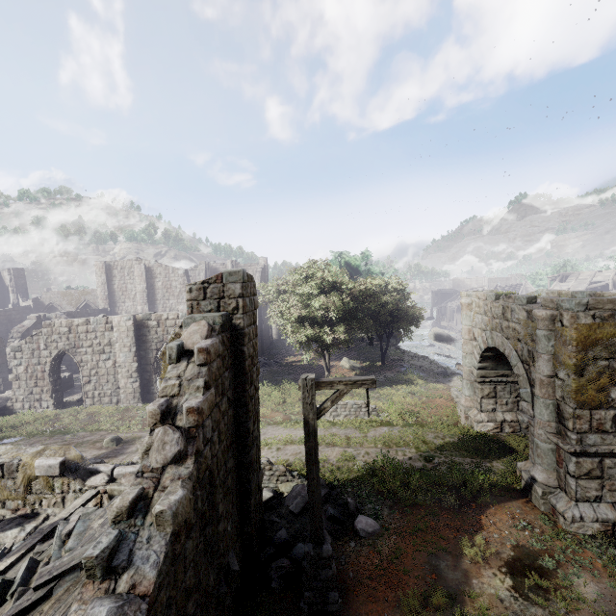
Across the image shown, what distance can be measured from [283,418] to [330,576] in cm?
1040

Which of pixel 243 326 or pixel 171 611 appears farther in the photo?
pixel 243 326

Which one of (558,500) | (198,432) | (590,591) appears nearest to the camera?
(198,432)

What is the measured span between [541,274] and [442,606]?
309 feet

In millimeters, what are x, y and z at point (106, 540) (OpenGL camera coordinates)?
(-2295, -2646, -3506)

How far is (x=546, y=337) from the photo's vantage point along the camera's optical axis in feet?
27.8

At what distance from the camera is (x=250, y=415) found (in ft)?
24.1

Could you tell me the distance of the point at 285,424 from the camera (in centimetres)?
1512

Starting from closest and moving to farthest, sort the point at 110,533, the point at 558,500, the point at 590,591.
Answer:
the point at 110,533 < the point at 590,591 < the point at 558,500

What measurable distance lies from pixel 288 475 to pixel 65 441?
12.3 metres

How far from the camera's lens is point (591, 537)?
7.71 meters

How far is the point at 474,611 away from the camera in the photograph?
5941mm

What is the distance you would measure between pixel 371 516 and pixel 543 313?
293 inches

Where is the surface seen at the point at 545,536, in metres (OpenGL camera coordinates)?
(5.95, -5.73, -7.72)

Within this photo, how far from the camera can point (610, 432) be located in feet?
25.5

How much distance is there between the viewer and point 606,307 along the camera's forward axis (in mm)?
7527

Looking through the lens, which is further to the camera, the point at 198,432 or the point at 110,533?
the point at 198,432

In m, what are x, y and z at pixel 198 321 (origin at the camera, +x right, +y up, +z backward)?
(-2.17, -0.28, -6.11)

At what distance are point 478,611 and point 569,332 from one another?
6.48 m

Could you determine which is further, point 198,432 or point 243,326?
point 243,326

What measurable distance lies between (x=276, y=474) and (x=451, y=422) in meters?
9.07

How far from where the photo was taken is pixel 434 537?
7871 mm

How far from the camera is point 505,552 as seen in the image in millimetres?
7277
